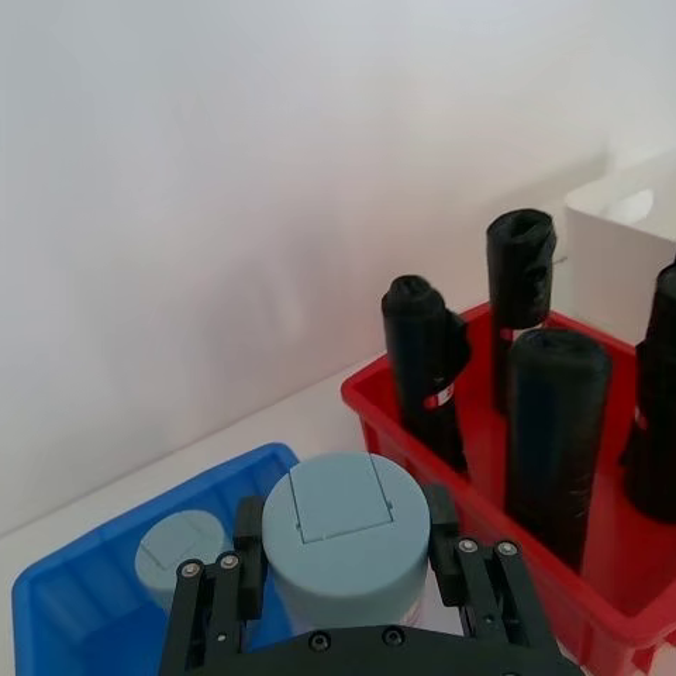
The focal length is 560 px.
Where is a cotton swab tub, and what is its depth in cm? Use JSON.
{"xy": [347, 542], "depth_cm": 16.5}
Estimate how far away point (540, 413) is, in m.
0.250
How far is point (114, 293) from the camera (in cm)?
39.9
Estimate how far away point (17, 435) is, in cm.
40.6
